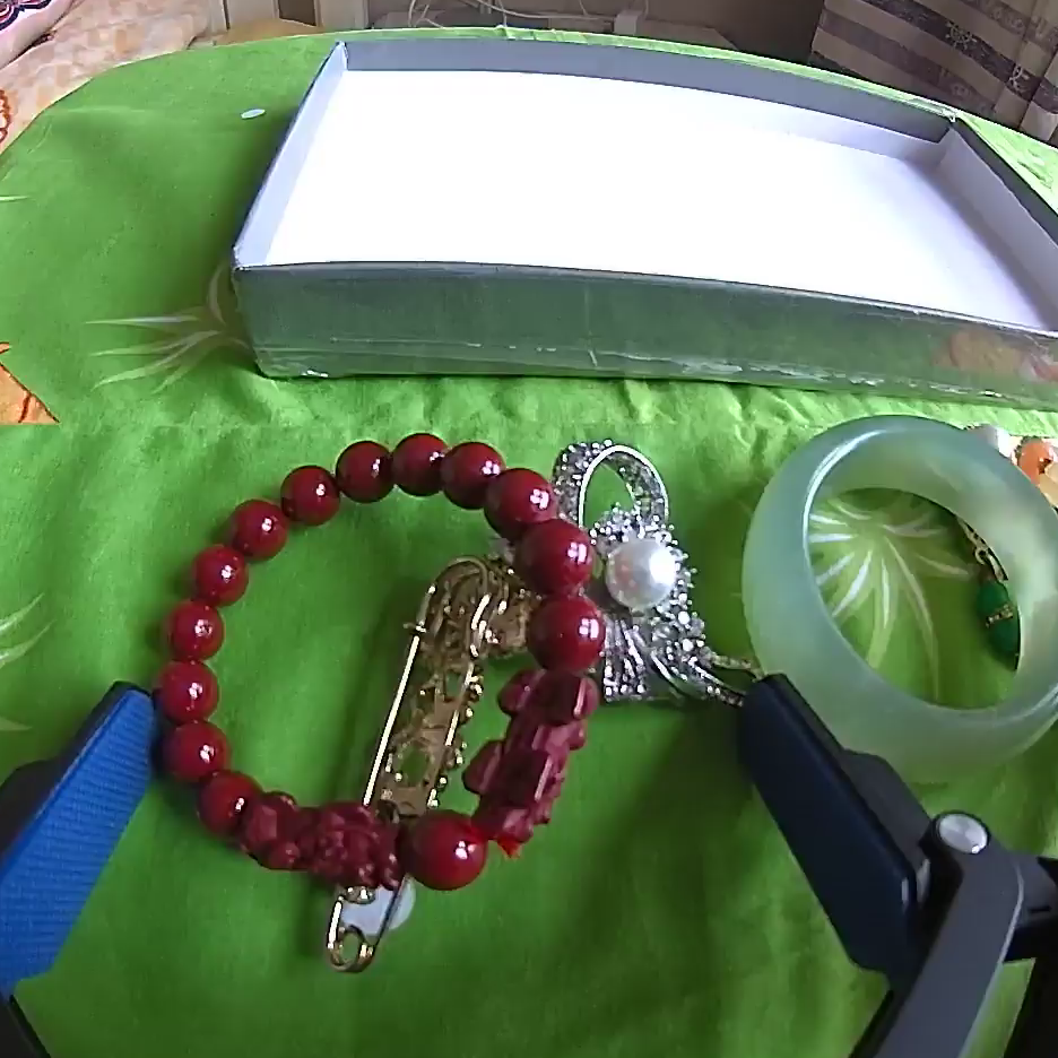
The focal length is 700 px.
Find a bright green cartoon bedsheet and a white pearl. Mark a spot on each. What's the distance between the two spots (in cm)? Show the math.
Bright green cartoon bedsheet: pixel (566, 973), depth ~ 8.7 cm
White pearl: pixel (640, 572), depth ~ 10.8 cm
Gap in the image plane ~ 6.2 cm
Depth gap = 10.8 - 8.7 = 2.1 cm
Straight-line distance = sqrt(gap in the image plane**2 + depth gap**2) = sqrt(6.2**2 + 2.1**2) = 6.5 cm
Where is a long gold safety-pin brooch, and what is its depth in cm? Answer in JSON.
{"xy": [425, 736], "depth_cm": 10.5}
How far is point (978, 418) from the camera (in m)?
0.15
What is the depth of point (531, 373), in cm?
15.8
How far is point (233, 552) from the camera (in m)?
0.13
